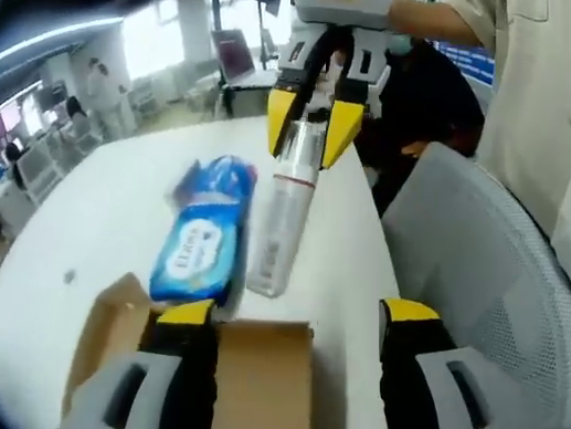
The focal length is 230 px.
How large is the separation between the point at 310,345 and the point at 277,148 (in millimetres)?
150

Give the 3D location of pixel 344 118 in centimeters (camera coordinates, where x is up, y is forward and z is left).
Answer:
(6.2, 13.9, -3.8)

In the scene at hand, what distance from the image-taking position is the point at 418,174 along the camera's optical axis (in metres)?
0.301

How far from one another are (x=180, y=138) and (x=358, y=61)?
731 millimetres

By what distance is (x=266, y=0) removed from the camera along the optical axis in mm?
1163

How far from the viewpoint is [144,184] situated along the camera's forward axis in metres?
0.530

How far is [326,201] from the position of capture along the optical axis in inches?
16.27

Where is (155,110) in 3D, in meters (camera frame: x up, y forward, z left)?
(2.047, 3.850, 2.682)

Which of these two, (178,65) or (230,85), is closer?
(230,85)

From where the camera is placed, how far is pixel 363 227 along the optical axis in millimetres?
360

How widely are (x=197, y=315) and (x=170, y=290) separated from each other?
0.201 meters

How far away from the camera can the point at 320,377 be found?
205 millimetres

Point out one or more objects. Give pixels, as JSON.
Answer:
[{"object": "clear plastic bottle", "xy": [279, 218]}, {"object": "grey mesh chair", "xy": [489, 279]}, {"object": "white table", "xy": [81, 233]}, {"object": "open cardboard shoe box", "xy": [257, 377]}]

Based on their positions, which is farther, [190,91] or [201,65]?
[201,65]

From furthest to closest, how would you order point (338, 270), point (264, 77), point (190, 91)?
point (190, 91)
point (264, 77)
point (338, 270)

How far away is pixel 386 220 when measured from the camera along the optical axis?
1.196 ft

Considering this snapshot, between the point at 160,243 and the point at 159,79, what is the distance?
16.418ft

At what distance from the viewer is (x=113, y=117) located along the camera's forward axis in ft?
8.373
